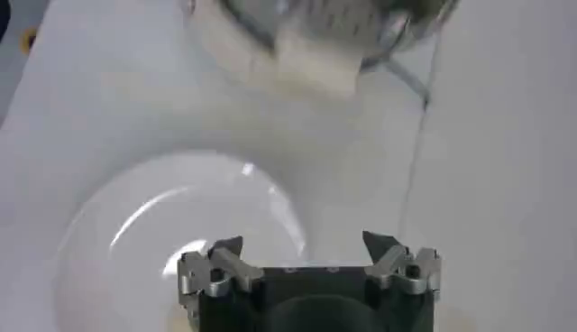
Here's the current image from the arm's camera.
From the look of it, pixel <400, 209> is 0.544 meters from the camera.
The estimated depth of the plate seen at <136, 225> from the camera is 0.366 meters.
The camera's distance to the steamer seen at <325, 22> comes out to 0.246 meters.
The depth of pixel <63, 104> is 0.343 meters.
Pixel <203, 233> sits 0.399 meters from the camera.
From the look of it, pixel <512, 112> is 0.530 meters from the camera.
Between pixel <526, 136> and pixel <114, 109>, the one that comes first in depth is pixel <114, 109>.
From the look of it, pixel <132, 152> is 0.371 meters from the camera.
